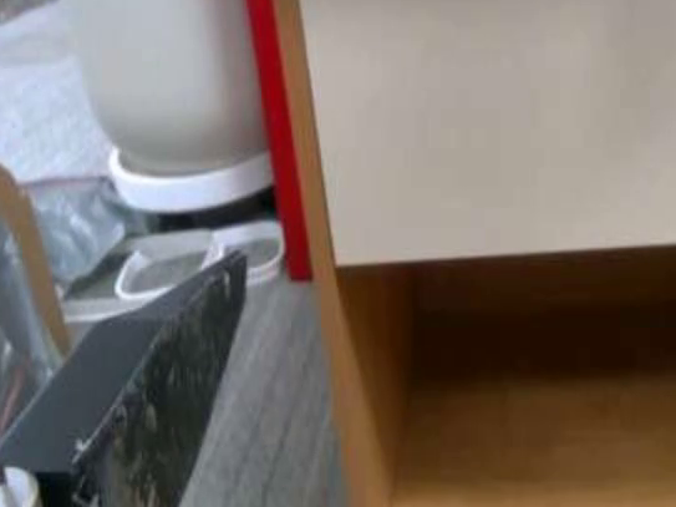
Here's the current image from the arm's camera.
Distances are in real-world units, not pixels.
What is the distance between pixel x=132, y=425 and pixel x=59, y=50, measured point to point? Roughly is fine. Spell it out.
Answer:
two thousand six hundred thirty-four millimetres
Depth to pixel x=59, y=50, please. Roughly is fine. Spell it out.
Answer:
two thousand four hundred fifty-seven millimetres
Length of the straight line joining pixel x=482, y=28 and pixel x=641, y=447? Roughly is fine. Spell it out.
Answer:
three hundred forty millimetres
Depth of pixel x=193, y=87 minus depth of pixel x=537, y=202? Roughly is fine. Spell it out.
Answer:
six hundred fifty-eight millimetres
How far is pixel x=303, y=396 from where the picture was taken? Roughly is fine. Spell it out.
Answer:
seven hundred thirty millimetres
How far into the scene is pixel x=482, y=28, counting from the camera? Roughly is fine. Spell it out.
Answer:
two hundred seventy-seven millimetres
